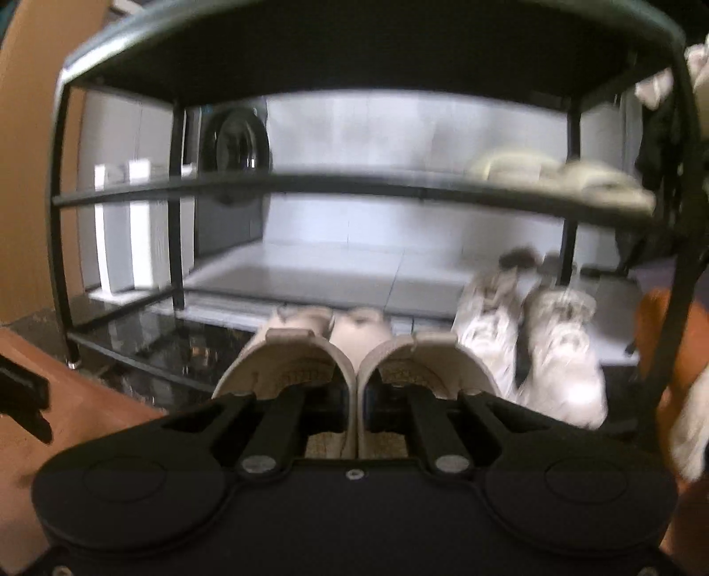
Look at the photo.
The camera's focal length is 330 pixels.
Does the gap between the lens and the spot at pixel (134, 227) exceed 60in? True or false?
False
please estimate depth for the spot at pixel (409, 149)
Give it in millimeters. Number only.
1530
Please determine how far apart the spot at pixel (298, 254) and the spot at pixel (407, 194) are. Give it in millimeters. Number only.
1192
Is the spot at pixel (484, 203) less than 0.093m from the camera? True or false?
False
